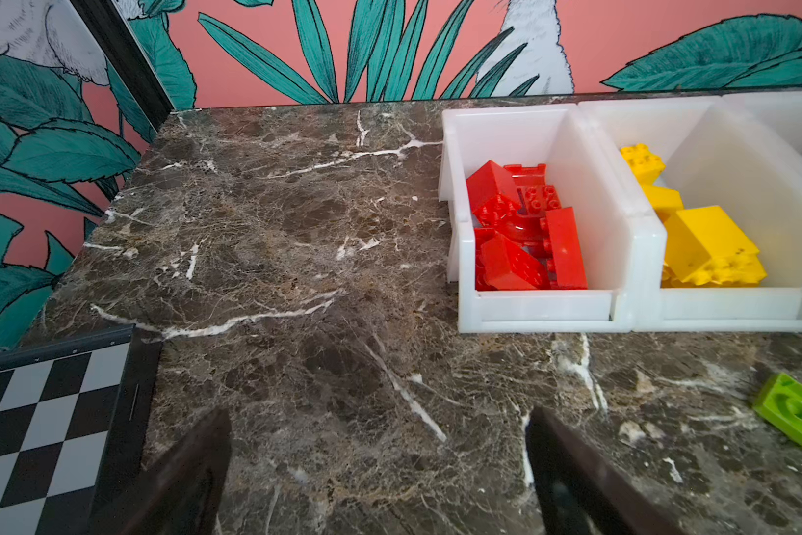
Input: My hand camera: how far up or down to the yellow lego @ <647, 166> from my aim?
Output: up: 0.7 cm
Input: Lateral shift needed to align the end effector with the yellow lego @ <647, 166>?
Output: right: 25.2 cm
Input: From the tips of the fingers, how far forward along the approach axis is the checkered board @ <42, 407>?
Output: ~9.1 cm
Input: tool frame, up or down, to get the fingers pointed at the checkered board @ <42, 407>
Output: down
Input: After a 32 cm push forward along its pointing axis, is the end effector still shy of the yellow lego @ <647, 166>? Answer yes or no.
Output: no
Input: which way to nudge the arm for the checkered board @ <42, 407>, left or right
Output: left
